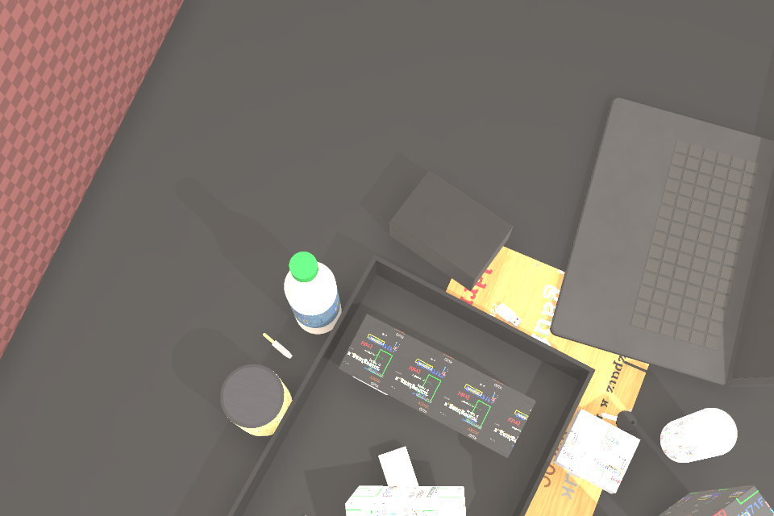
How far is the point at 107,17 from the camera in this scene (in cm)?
119.1

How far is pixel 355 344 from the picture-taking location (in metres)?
1.16

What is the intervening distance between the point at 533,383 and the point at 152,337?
0.49 metres

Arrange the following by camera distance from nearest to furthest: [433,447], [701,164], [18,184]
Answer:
[18,184] < [433,447] < [701,164]

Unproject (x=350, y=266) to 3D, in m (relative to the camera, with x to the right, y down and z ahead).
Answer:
(-0.048, 0.011, 1.290)

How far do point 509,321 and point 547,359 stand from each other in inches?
2.81

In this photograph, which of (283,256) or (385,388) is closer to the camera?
(385,388)

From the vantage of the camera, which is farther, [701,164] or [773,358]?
[701,164]

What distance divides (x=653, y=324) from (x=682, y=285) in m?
0.07

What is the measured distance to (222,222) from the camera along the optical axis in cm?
130.6

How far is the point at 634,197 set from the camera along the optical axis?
1.30 metres

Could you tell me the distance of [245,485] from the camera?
1141 mm

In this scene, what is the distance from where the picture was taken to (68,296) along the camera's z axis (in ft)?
4.20

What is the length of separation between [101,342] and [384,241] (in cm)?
38.5

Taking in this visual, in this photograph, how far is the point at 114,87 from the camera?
1.28 meters

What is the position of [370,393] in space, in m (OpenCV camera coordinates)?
(-0.021, 0.170, 1.241)

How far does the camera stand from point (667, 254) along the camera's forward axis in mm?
1278
